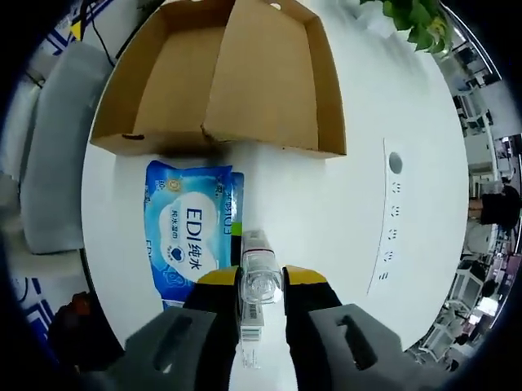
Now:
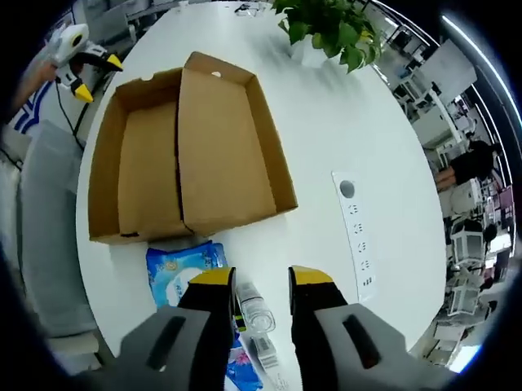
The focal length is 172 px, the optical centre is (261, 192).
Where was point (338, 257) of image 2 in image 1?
[367, 235]
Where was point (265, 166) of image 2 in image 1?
[315, 103]
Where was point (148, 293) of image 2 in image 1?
[140, 215]
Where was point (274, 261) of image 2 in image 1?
[298, 213]
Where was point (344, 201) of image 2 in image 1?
[390, 174]
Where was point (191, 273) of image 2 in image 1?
[196, 200]
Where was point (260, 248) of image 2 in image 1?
[287, 192]
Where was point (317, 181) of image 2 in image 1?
[368, 140]
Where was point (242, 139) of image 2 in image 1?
[295, 68]
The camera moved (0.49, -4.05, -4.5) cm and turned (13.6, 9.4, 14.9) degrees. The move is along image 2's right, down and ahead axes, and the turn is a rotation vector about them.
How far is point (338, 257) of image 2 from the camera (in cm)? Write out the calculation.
Match in image 1: (367, 235)
Lens distortion: too large to triangulate
Depth: about 28.7 cm
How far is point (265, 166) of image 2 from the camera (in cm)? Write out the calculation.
Match in image 1: (315, 103)
Lens distortion: too large to triangulate
Depth: about 29.8 cm
